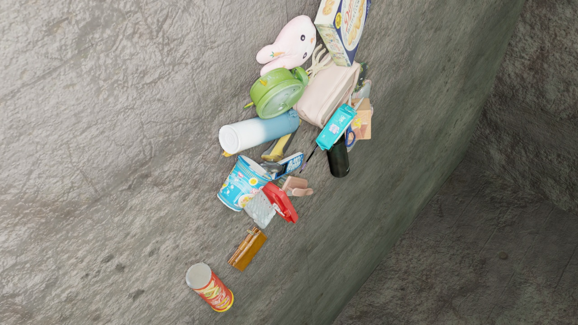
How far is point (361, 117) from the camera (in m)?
1.21
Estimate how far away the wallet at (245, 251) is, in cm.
123.3
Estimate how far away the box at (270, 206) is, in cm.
116.0
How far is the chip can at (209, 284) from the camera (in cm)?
113.9
